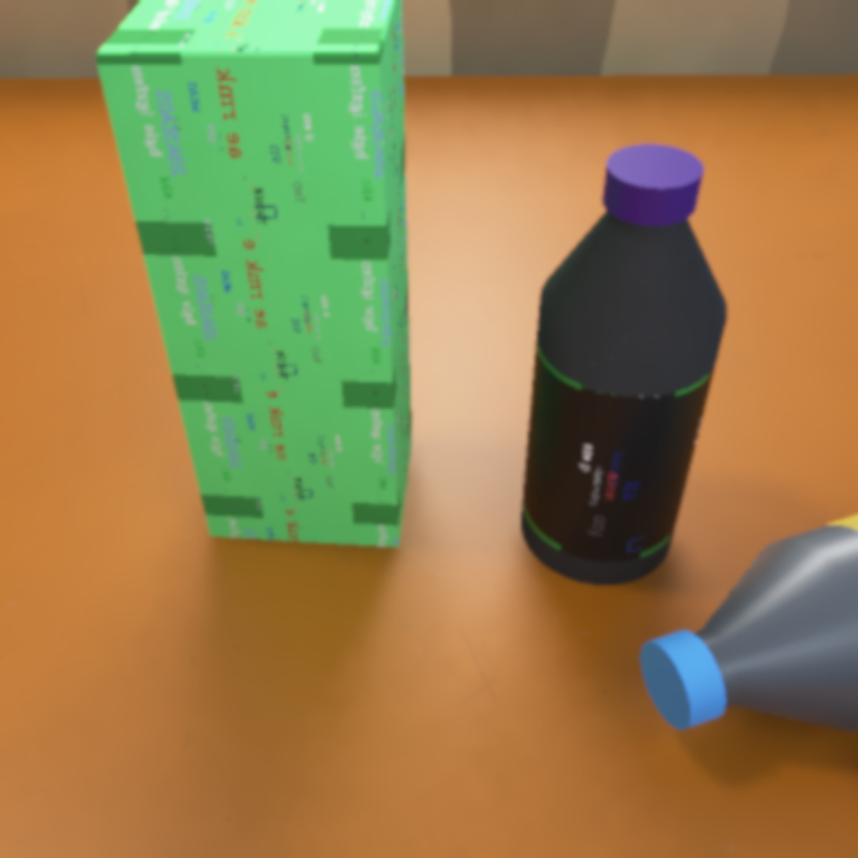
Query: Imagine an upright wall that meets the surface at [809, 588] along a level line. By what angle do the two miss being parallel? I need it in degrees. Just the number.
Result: 61
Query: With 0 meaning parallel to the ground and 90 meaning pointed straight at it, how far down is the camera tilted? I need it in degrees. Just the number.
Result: 42
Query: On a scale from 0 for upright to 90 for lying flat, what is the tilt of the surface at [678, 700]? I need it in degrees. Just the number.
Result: 1
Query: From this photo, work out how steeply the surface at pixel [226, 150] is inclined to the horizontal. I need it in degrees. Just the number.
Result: 90
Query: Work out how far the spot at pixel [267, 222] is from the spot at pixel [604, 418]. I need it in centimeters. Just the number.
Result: 13.5
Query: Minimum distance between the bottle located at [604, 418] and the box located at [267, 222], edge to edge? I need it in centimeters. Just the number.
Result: 5.2
